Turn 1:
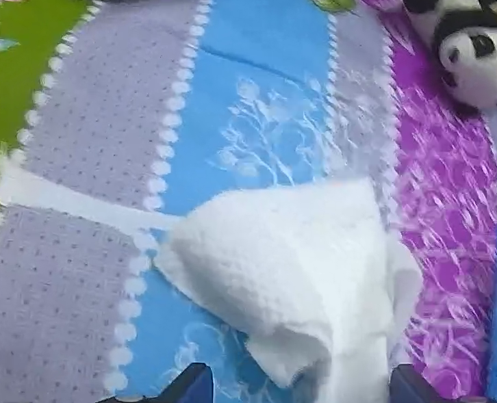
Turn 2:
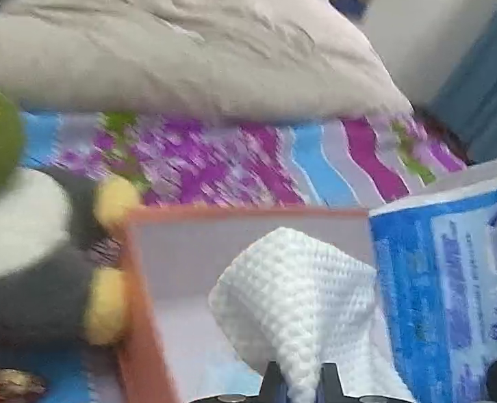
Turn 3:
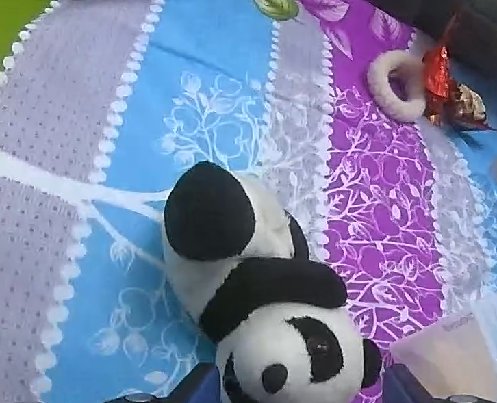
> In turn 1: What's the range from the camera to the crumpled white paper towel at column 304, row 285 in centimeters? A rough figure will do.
16 cm
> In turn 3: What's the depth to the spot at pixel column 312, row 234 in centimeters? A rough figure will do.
26 cm
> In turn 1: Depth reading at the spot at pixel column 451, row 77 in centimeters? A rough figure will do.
30 cm
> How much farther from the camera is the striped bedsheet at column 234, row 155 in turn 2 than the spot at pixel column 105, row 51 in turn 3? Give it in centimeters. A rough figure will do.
42 cm
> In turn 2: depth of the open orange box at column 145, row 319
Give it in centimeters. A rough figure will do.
34 cm
